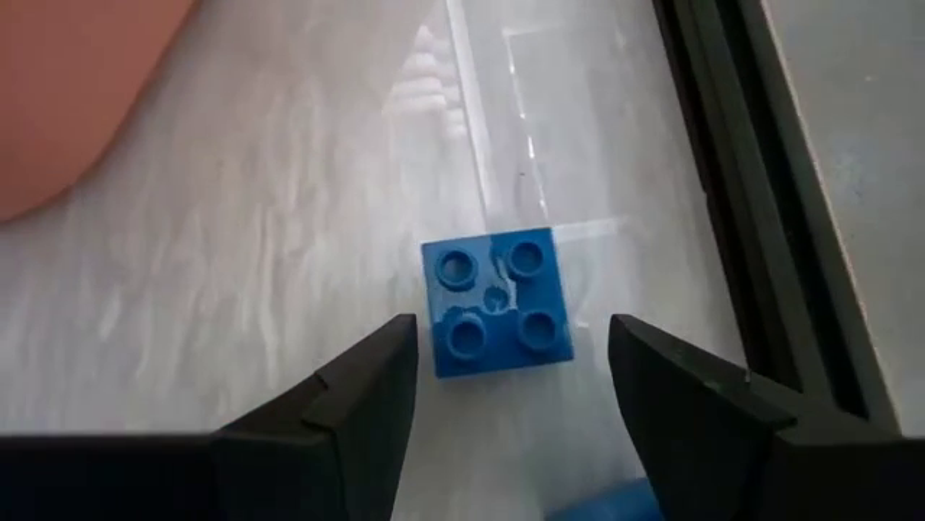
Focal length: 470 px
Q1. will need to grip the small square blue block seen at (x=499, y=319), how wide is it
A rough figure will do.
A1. 3 cm

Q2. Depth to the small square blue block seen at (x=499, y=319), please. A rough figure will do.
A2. 11 cm

